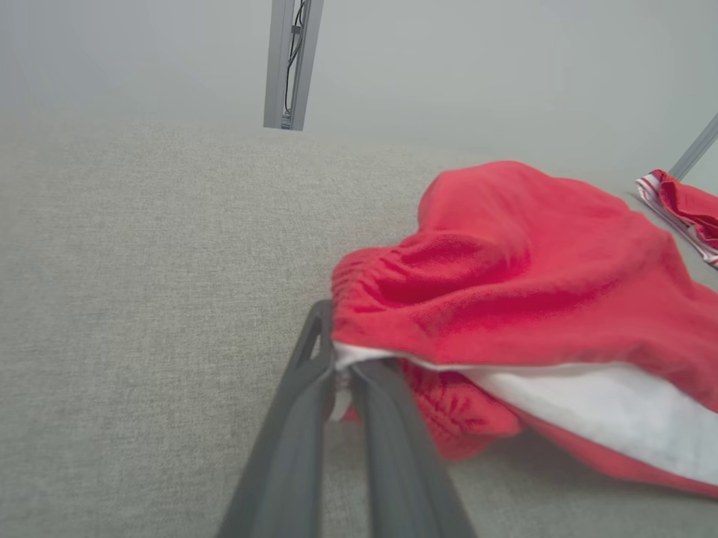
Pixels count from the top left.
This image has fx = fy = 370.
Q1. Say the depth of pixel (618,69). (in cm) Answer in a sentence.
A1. I'd estimate 73.4 centimeters.

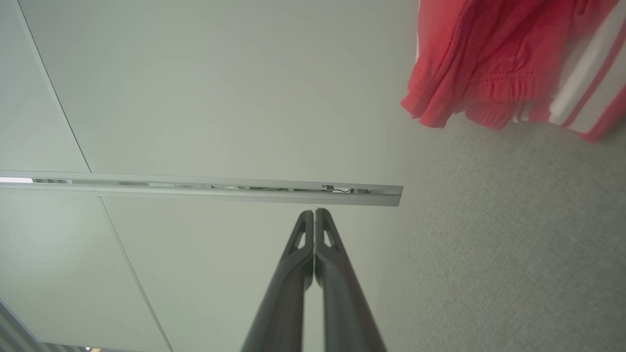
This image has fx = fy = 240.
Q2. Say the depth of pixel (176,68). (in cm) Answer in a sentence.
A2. I'd estimate 60.3 centimeters.

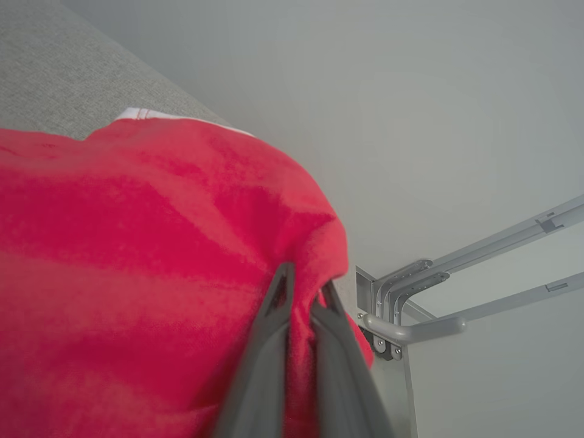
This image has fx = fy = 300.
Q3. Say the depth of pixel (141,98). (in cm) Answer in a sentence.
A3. I'd estimate 23.8 centimeters.

